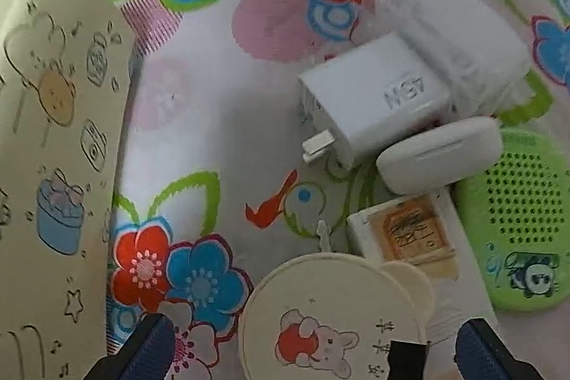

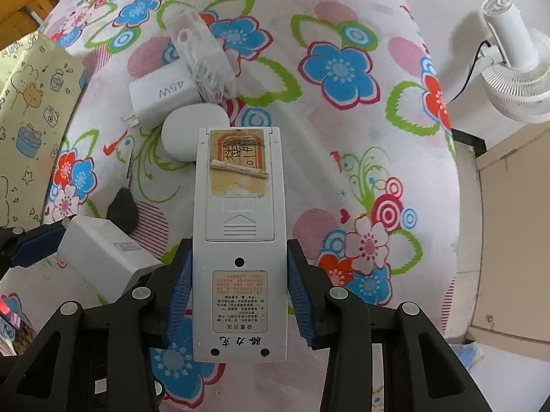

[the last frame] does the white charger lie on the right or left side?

Left.

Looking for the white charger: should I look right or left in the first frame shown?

Right.

